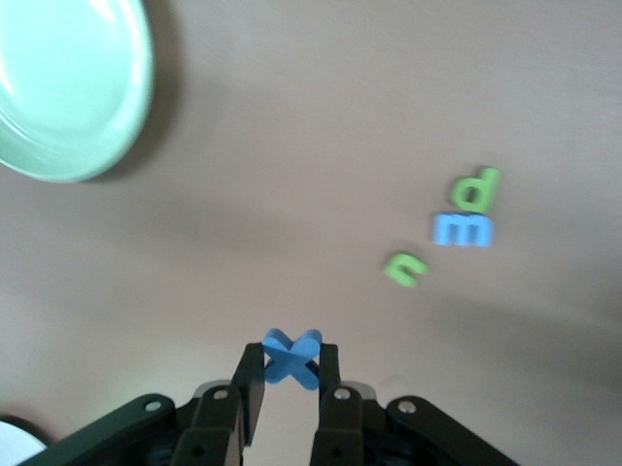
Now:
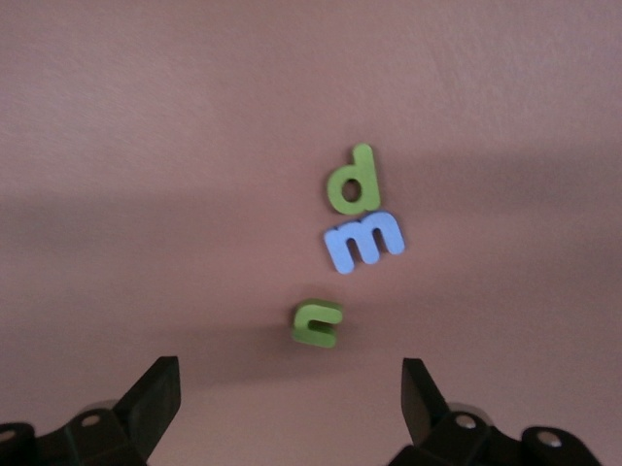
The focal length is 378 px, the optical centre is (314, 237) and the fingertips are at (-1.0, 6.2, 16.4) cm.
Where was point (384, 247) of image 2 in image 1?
[473, 238]
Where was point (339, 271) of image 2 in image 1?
[436, 241]
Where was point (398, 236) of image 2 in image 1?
[488, 235]
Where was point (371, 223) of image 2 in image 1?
[473, 220]
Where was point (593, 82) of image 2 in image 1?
out of view
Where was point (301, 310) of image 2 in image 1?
[398, 256]
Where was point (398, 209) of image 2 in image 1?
[498, 218]
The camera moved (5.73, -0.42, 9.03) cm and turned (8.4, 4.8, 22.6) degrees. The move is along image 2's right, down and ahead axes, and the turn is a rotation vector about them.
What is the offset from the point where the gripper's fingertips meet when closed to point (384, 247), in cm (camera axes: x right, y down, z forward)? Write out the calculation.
Same point in image 1: (473, 238)
Lens distortion: small
With the camera's turn undone = (473, 238) rotated by (-8.4, -4.8, -22.6) degrees = (437, 238)
Disparity in x = 437 − 384 = 53 px
Pixels from centre = 437 − 314 = 123 px
Depth = (focal length × move right − pixels from centre × move ahead) ÷ disparity = (378 × 5.73 − 123 × 9.03) ÷ 53 = (2165.94 − 1110.69) ÷ 53 = 1055.25 ÷ 53 = 19.9 cm
Right of the camera = (x − centre x) × depth ÷ focal length = (384 − 314) × 19.9 ÷ 378 = 3.7 cm
Down from the camera = (y − centre y) × depth ÷ focal length = (247 − 237) × 19.9 ÷ 378 = 0.5 cm
Offset = (right, down, depth) − fingertips = (3.7, 0.5, 19.9) − (-1.0, 6.2, 16.4) = (4.7, -5.7, 3.5) cm
Is that point where the fingertips would close? no
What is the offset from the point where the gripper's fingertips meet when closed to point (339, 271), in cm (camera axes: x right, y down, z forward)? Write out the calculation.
Same point in image 1: (436, 241)
Lens distortion: small
With the camera's turn undone = (436, 241) rotated by (-8.4, -4.8, -22.6) degrees = (406, 254)
Disparity in x = 406 − 339 = 67 px
Pixels from centre = 406 − 314 = 92 px
Depth = (focal length × move right − pixels from centre × move ahead) ÷ disparity = (378 × 5.73 − 92 × 9.03) ÷ 67 = (2165.94 − 830.76) ÷ 67 = 1335.18 ÷ 67 = 19.9 cm
Right of the camera = (x − centre x) × depth ÷ focal length = (339 − 314) × 19.9 ÷ 378 = 1.3 cm
Down from the camera = (y − centre y) × depth ÷ focal length = (271 − 237) × 19.9 ÷ 378 = 1.8 cm
Offset = (right, down, depth) − fingertips = (1.3, 1.8, 19.9) − (-1.0, 6.2, 16.4) = (2.3, -4.4, 3.5) cm
Is that point where the fingertips would close? no
